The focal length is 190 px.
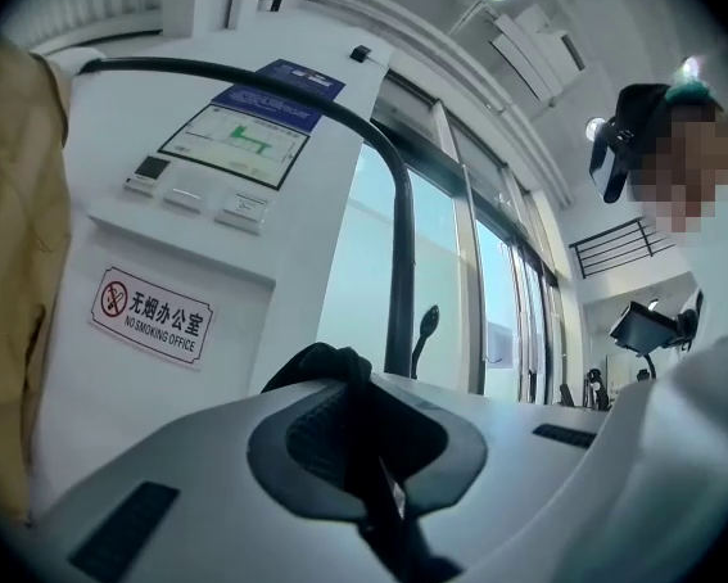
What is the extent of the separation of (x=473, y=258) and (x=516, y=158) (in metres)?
3.465

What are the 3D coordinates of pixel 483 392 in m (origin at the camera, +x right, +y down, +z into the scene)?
(0.678, 0.579, 0.946)

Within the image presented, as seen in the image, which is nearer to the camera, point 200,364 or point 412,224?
point 412,224

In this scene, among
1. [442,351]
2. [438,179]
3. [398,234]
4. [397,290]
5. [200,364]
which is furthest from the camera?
[438,179]

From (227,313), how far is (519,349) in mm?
1941

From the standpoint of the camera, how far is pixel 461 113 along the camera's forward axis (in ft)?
7.148

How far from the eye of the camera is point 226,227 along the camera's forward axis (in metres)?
0.291

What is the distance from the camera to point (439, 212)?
4.251 ft

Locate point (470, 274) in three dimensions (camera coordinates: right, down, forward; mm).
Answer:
(683, -106, 1152)

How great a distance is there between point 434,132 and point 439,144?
24.7 cm

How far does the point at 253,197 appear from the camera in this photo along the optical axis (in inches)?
12.76

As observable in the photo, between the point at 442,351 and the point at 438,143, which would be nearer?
the point at 442,351

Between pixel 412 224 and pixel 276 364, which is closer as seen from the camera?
pixel 412 224

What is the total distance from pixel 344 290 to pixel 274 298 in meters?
0.476

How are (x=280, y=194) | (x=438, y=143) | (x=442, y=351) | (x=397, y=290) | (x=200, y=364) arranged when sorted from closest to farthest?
(x=397, y=290) < (x=200, y=364) < (x=280, y=194) < (x=442, y=351) < (x=438, y=143)

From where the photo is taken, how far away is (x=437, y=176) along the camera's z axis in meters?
1.344

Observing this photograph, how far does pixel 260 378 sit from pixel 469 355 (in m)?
1.085

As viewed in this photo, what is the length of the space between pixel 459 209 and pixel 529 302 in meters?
1.174

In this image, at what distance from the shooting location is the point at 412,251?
0.209 meters

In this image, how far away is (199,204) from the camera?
271 mm

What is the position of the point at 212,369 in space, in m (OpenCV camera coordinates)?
(-0.263, 0.139, 0.276)

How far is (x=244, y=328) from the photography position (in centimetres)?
31.3

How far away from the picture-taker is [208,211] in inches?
10.97
